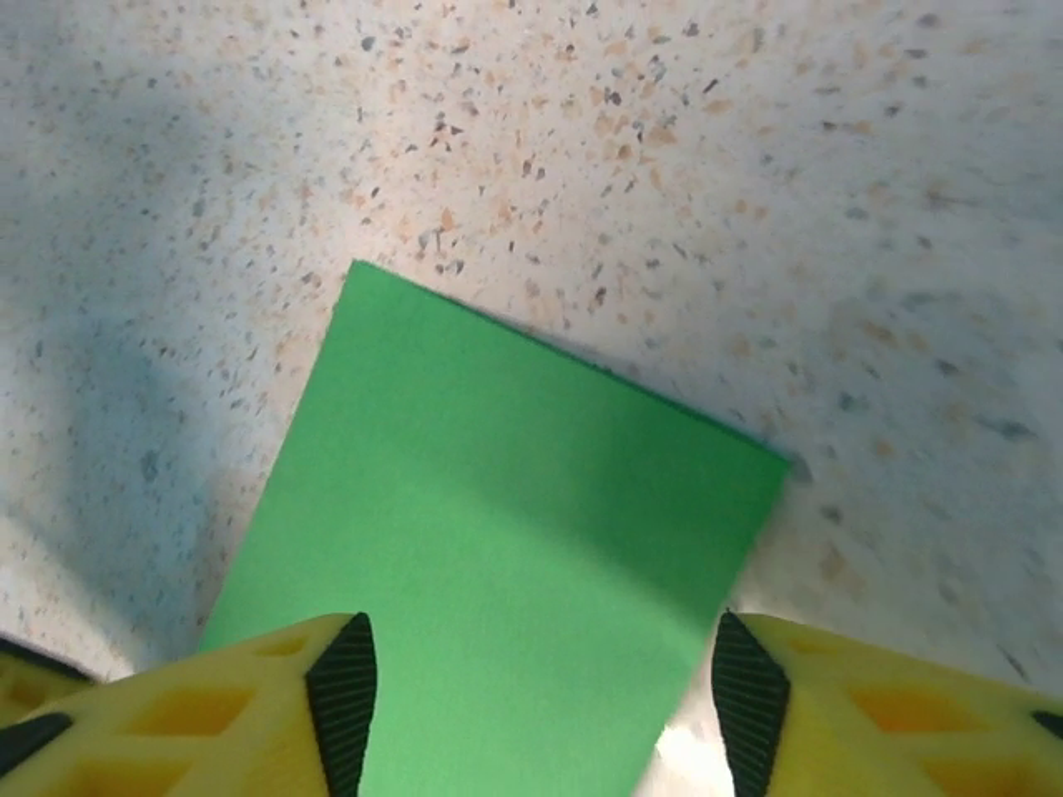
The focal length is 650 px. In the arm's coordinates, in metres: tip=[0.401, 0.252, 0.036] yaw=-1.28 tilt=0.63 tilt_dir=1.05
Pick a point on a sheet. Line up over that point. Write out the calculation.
Sheet: pixel (499, 548)
Where the gripper would land: (611, 593)
Gap right in the image ~ -0.023 m
Gap up in the image ~ 0.006 m
Image right, in the arm's axes = (cos(yaw), sin(yaw)) = (cos(-1.28), sin(-1.28)) = (0.287, -0.958)
Image up, in the arm's axes = (-sin(yaw), cos(yaw)) = (0.958, 0.287)
Move = gap right * image right + gap up * image up = -0.023 * (0.287, -0.958) + 0.006 * (0.958, 0.287) = (-0.001, 0.024) m
Target = tip + move = (0.401, 0.252) + (-0.001, 0.024) = (0.400, 0.276) m
Length of the move = sqrt((-0.001)**2 + 0.024**2) = 0.024 m
Lined up to begin with (within 0.02 m)? 0.024 >= 0.02, so no
